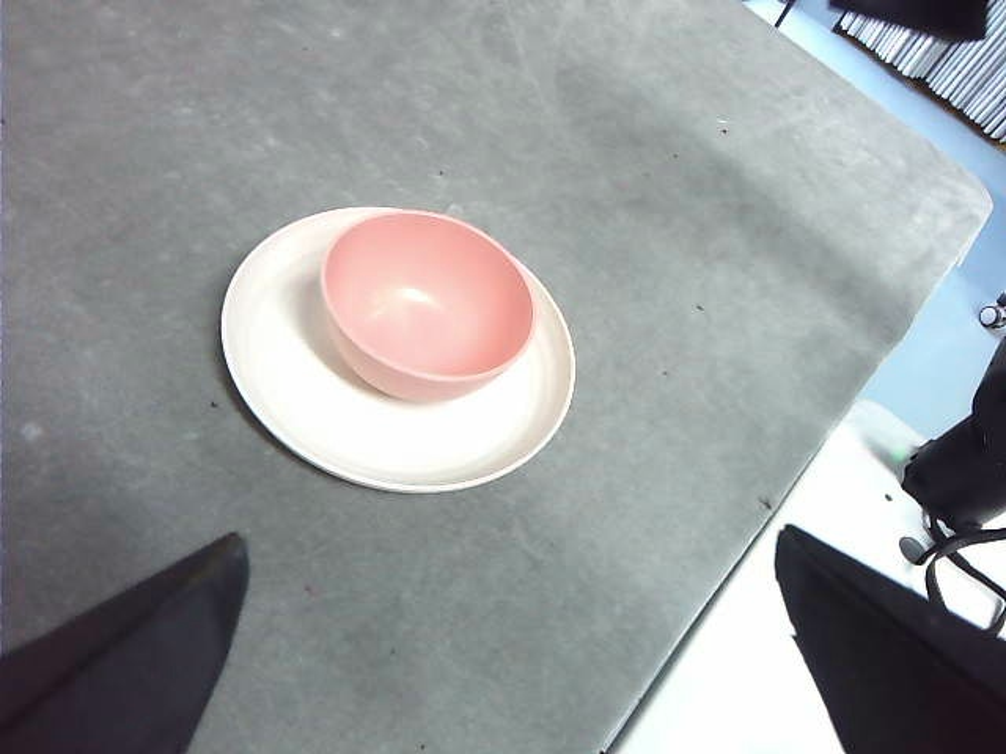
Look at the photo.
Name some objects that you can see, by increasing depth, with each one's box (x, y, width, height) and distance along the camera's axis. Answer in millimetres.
- white plate: [222, 207, 353, 285]; 394 mm
- pink bowl: [321, 210, 213, 191]; 450 mm

